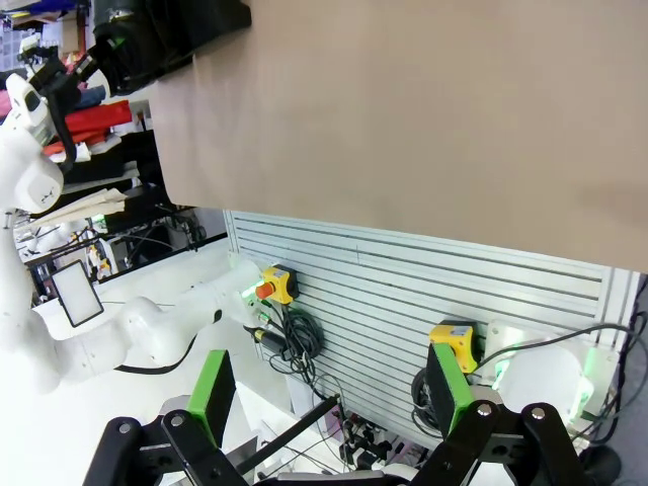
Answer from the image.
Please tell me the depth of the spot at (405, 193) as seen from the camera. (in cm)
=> 47.4 cm
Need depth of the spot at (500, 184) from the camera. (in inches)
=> 14.8 in
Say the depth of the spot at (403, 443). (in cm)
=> 89.5 cm
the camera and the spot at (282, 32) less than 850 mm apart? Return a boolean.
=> true
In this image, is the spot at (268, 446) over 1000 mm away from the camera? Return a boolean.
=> false
